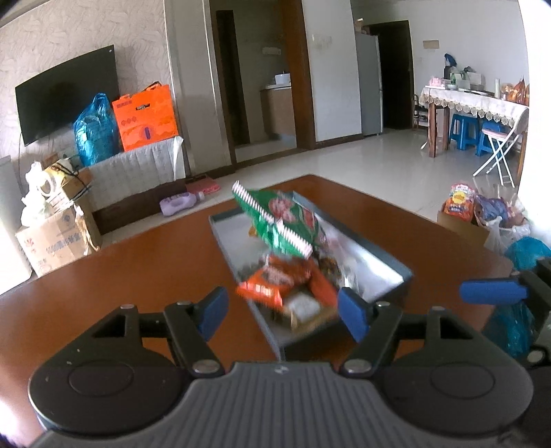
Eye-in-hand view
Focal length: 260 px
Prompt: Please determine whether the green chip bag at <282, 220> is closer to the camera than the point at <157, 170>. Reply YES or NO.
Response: YES

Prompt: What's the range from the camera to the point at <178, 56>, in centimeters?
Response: About 163.4cm from the camera.

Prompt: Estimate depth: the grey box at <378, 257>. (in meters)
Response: Approximately 0.309m.

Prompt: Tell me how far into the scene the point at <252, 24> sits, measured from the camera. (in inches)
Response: About 112.7in from the camera.

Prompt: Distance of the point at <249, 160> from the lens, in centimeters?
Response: I'd say 254.7cm.

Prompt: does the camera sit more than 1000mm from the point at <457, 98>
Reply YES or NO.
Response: YES

